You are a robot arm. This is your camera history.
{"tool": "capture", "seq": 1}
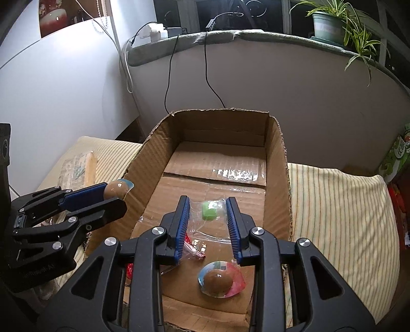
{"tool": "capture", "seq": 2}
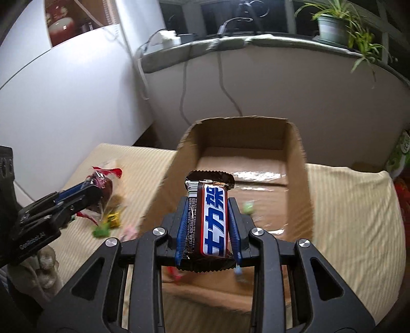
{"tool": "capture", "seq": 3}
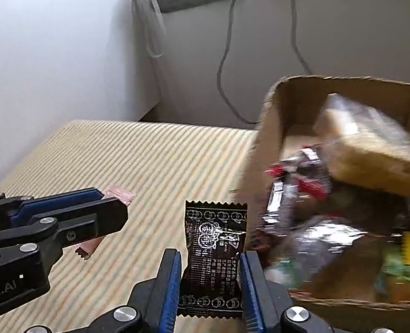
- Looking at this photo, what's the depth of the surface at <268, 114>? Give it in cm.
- 26.9 cm
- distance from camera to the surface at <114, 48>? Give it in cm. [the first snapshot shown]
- 42.9 cm
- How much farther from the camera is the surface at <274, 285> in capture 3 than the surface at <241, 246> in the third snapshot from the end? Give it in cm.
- 2.2 cm
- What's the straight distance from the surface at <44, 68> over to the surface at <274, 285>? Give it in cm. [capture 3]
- 53.6 cm
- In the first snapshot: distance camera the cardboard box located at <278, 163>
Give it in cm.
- 16.8 cm
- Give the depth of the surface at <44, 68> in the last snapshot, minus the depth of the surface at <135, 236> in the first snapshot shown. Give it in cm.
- 29.2 cm
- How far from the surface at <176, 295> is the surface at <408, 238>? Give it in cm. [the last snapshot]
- 16.9 cm
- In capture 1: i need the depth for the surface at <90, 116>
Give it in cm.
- 44.1 cm
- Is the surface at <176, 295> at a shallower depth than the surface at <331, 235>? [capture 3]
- yes
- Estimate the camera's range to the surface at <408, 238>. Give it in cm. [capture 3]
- 16.5 cm
